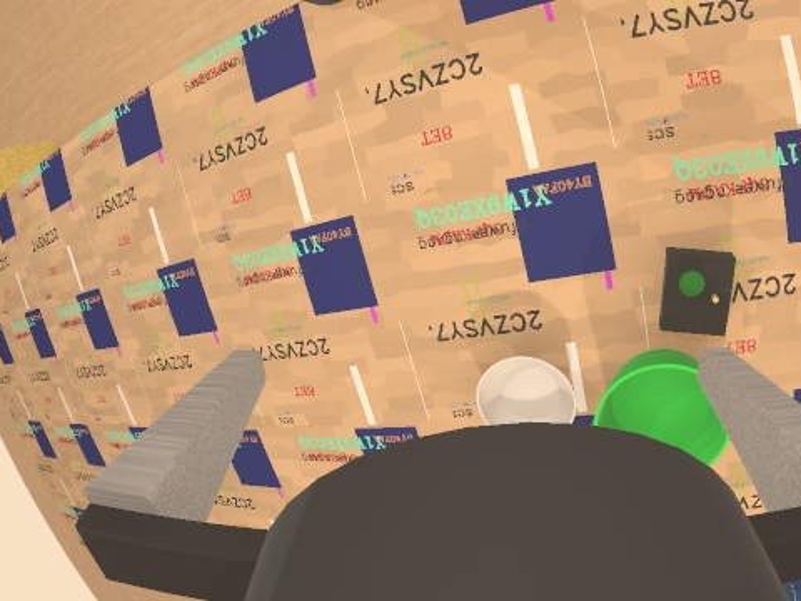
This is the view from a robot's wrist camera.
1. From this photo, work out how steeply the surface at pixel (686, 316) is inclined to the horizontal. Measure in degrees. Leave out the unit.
0
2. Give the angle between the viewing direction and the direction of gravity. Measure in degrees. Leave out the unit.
31
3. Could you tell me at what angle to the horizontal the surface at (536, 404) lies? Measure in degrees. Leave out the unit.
0
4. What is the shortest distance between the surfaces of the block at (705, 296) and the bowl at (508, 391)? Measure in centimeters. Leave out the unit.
9.5
